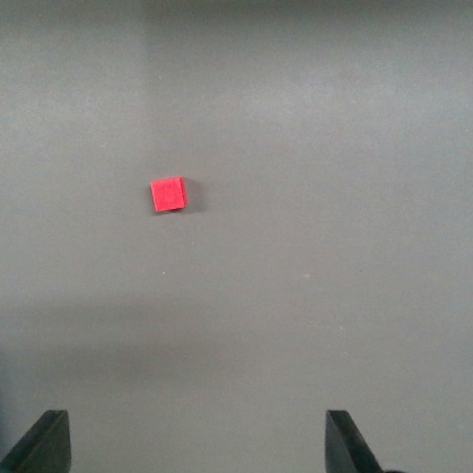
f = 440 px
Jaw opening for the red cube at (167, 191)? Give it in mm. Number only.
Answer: 40
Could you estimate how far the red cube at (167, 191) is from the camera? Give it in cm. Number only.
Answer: 52.3
